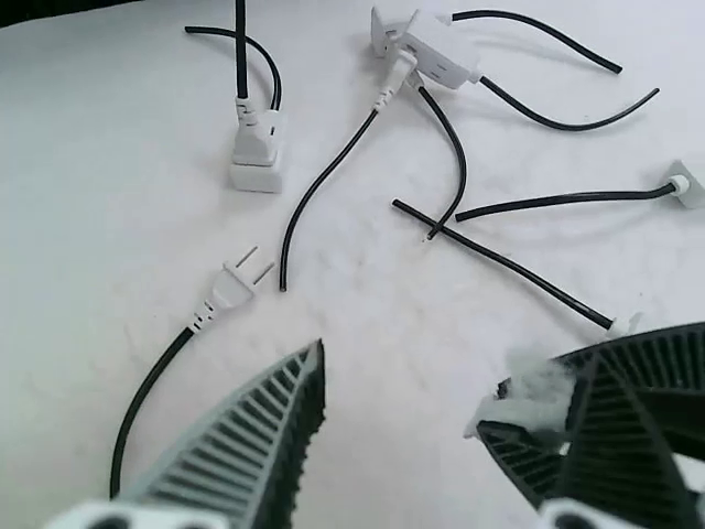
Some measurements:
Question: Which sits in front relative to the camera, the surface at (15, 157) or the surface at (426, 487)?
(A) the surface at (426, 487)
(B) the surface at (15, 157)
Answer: A

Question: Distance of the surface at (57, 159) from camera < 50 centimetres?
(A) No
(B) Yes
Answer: B

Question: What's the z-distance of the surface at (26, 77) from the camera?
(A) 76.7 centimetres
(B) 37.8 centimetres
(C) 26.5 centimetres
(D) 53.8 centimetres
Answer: B

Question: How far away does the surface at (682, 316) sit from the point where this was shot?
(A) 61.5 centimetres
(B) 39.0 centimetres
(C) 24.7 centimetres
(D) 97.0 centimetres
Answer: C

